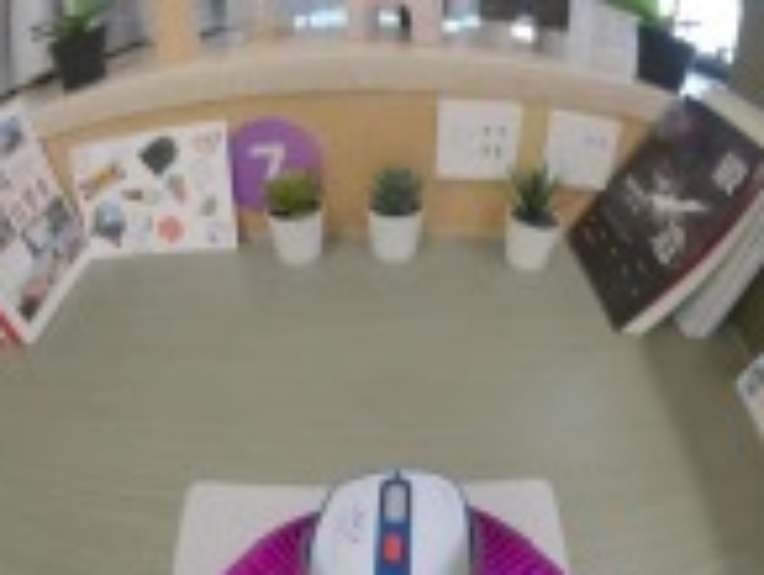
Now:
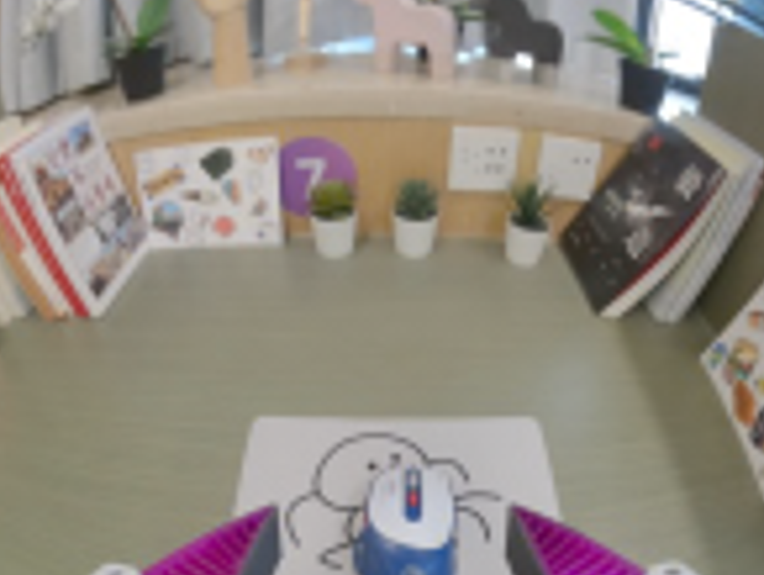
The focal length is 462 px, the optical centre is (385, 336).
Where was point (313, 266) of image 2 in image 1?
[274, 274]
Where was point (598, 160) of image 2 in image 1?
[615, 143]
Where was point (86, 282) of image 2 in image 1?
[15, 305]
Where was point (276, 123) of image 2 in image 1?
[225, 105]
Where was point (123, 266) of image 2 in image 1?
[60, 281]
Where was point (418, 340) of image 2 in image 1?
[399, 373]
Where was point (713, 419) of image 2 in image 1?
[751, 459]
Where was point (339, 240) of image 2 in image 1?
[304, 242]
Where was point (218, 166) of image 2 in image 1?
[160, 158]
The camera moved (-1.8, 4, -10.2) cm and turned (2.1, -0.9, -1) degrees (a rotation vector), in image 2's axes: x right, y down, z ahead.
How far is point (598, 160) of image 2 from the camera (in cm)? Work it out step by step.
Match in image 1: (615, 143)
Lens distortion: too large to triangulate
Depth by eye ≈ 55.0 cm
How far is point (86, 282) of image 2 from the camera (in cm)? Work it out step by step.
Match in image 1: (15, 305)
Lens distortion: too large to triangulate
Depth by eye ≈ 47.5 cm
